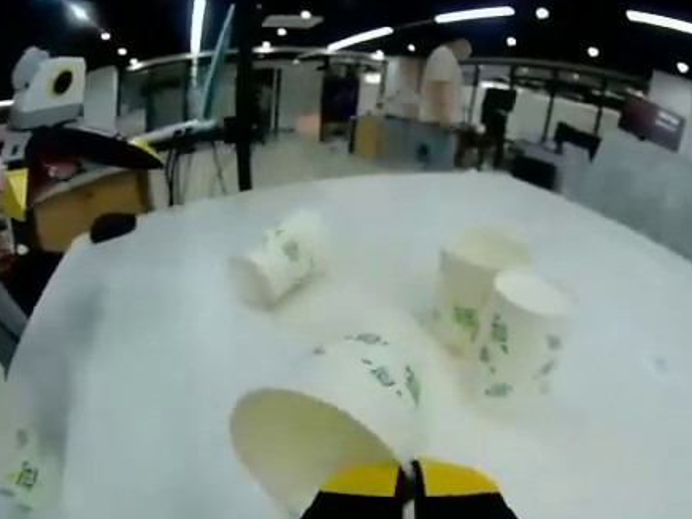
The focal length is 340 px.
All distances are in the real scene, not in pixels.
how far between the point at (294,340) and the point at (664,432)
about 30.8 cm
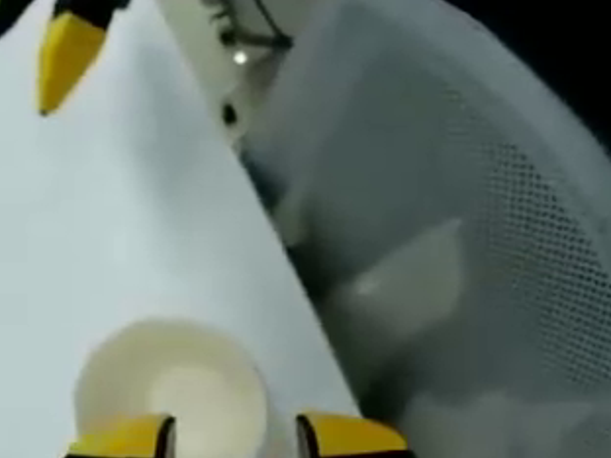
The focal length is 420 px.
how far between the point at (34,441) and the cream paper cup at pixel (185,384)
about 15.7 cm
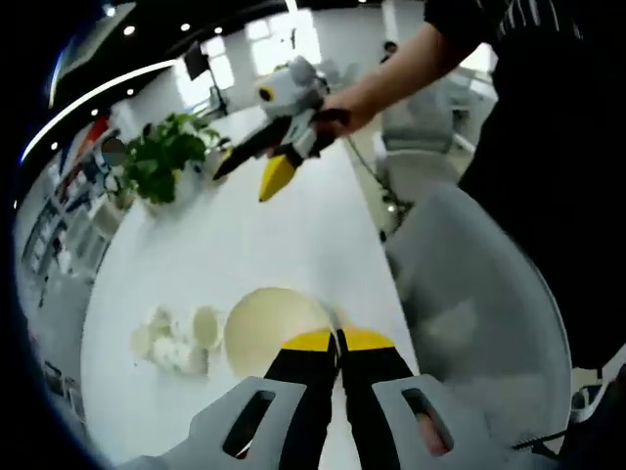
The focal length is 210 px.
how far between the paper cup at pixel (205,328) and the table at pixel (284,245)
about 21.4 cm
